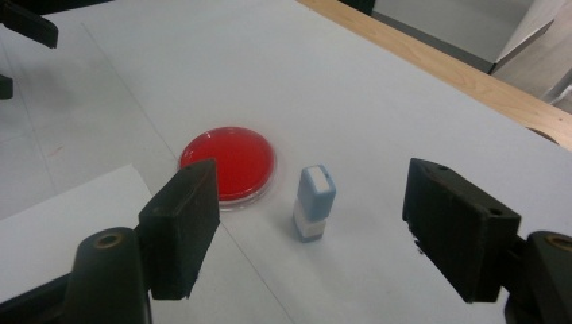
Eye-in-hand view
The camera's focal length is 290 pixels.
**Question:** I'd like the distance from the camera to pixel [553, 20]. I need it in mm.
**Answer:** Looks like 1827 millimeters.

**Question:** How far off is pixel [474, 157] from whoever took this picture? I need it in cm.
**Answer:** Pixel [474, 157] sits about 27.0 centimeters away.

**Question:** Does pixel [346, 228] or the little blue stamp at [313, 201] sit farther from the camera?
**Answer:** My answer is pixel [346, 228].

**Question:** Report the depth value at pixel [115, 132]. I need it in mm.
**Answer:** It's roughly 274 millimeters from the lens.

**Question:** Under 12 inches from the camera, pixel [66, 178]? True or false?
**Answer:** true

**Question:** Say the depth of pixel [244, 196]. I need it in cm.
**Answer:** Approximately 21.9 centimeters.

